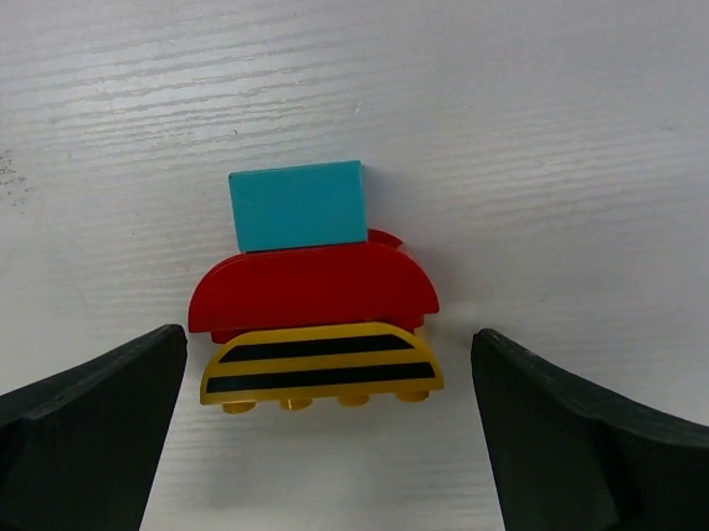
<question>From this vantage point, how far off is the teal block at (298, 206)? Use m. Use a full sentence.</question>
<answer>The distance between the lens and the teal block at (298, 206) is 0.113 m.</answer>
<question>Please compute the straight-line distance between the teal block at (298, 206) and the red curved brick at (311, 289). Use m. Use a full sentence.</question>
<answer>The direct distance between the teal block at (298, 206) and the red curved brick at (311, 289) works out to 0.020 m.</answer>
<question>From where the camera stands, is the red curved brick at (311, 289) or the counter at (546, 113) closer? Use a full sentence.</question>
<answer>Looking at the red curved brick at (311, 289) and the counter at (546, 113), the camera sits closer to the red curved brick.</answer>
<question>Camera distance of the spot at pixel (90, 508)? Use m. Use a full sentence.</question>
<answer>The spot at pixel (90, 508) appears at a camera distance of 0.092 m.</answer>
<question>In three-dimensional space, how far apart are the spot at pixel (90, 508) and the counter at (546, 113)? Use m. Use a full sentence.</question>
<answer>The spot at pixel (90, 508) and the counter at (546, 113) are 0.145 m apart.</answer>
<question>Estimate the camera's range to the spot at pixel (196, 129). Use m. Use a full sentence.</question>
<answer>The photo places the spot at pixel (196, 129) at a depth of 0.139 m.</answer>
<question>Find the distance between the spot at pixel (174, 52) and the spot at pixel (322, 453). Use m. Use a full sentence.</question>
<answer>The 3D distance between the spot at pixel (174, 52) and the spot at pixel (322, 453) comes to 0.129 m.</answer>
